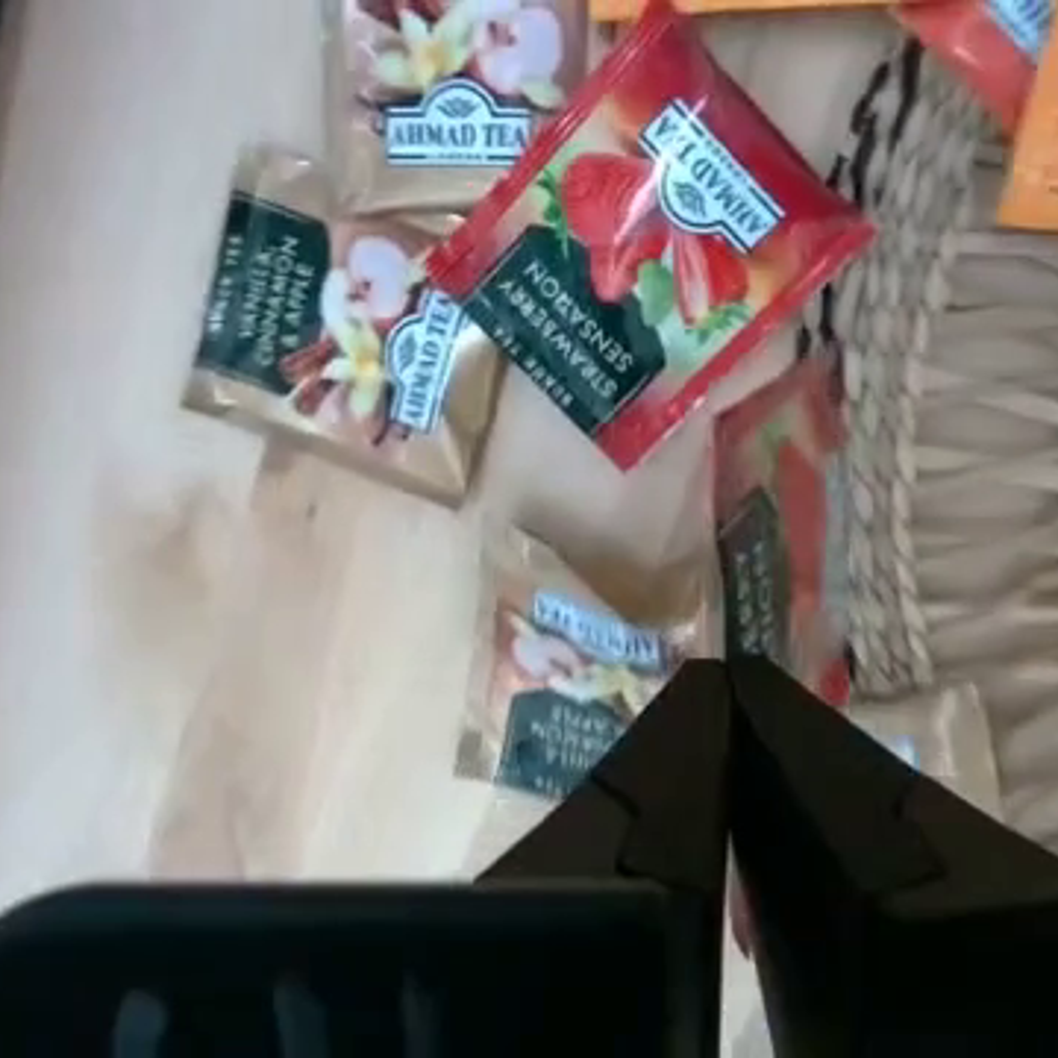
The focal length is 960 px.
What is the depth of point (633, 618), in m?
0.219
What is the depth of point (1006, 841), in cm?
6.4
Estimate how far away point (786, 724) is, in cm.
8.5
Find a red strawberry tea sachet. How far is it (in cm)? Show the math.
Position in the image: (659, 233)
Endpoints: (517, 364), (762, 119)
Size in pixels = √((762 - 517)² + (364 - 119)²) = 346 px
Physical size ≈ 7.4 cm
Depth = focal length · physical size / size in pixels = 960 · 7.4 / 346 = 20.5 cm
